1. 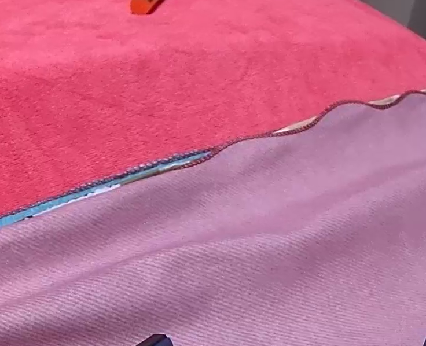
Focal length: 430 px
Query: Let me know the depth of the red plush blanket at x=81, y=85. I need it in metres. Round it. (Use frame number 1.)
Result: 0.23 metres.
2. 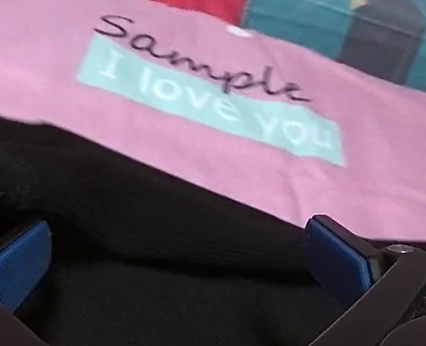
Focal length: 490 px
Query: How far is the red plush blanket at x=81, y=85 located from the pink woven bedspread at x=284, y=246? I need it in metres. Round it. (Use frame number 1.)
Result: 0.14 metres.
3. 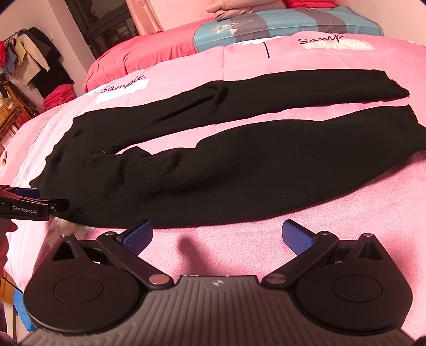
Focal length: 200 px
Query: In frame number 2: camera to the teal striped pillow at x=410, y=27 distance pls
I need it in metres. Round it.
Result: 0.86 metres.
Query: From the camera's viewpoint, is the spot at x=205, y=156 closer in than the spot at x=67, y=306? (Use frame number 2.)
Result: No.
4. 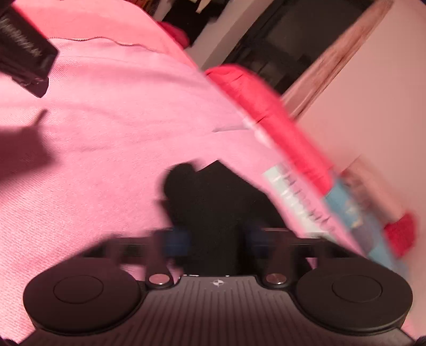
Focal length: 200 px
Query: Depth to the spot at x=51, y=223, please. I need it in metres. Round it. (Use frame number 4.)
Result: 0.08 metres.
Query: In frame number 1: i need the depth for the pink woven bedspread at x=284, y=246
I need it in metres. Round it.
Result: 0.19 metres.
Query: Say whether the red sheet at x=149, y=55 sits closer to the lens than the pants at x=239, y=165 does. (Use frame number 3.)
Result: No.
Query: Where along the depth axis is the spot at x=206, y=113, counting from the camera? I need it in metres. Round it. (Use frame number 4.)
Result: 0.29 metres.
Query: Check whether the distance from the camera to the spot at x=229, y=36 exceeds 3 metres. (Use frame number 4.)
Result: No.
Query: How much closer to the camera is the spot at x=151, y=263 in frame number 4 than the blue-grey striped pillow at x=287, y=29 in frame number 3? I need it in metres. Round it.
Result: 0.64 metres.
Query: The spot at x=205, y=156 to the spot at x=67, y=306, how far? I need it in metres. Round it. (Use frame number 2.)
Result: 0.16 metres.
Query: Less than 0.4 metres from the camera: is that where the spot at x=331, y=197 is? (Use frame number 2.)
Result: Yes.
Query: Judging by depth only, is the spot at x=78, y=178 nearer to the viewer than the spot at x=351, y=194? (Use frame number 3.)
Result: No.
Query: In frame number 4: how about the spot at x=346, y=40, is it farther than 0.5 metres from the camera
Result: Yes.
